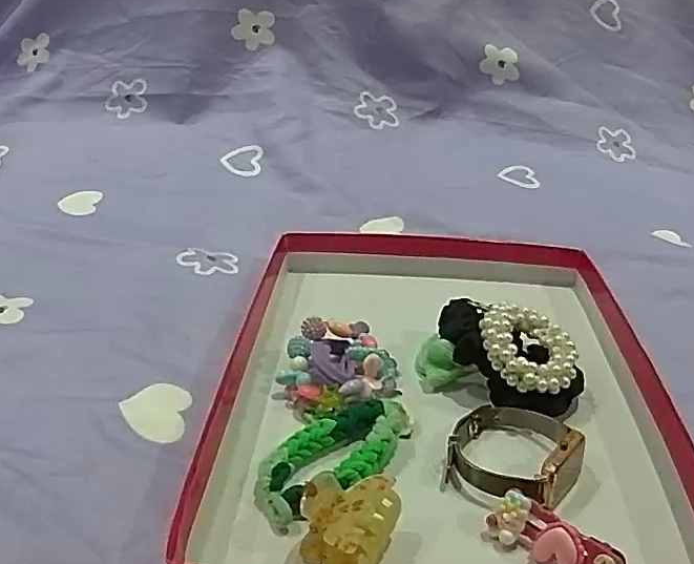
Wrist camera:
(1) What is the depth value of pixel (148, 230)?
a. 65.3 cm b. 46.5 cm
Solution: b
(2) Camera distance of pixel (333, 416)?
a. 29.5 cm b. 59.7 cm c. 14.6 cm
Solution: a
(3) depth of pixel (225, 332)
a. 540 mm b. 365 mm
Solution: b
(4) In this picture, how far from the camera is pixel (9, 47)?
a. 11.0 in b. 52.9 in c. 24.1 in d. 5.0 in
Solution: c
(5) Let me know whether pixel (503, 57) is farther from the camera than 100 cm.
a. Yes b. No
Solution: b
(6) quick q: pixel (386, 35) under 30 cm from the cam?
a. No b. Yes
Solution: a
